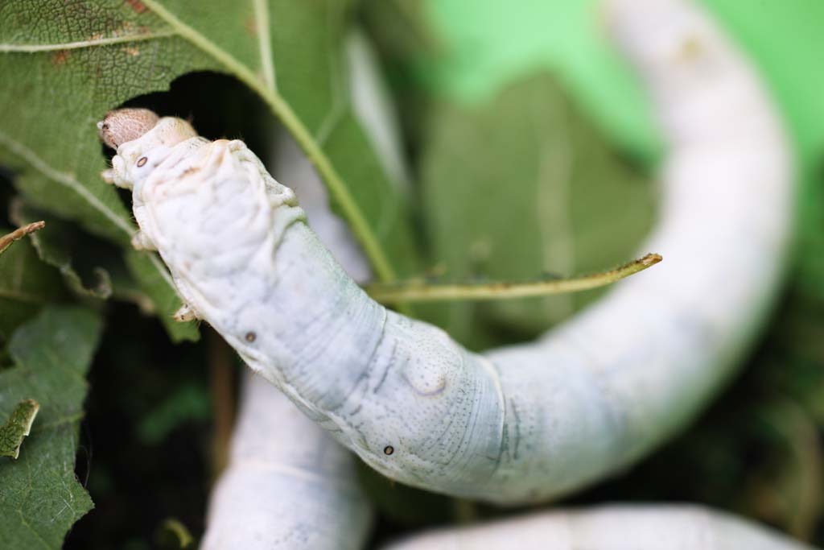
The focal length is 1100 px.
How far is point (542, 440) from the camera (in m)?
0.07
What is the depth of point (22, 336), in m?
0.07
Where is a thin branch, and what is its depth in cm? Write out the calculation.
Position in the image: (502, 288)
Endpoints: (373, 296), (660, 259)
Span in pixels = √((660 − 373)² + (296 − 259)²) = 289 px
Real span ≈ 1.9 cm
Depth = focal length × real span ÷ span in pixels = 1100 × 1.9 ÷ 289 = 7.2 cm
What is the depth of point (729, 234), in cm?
8.7
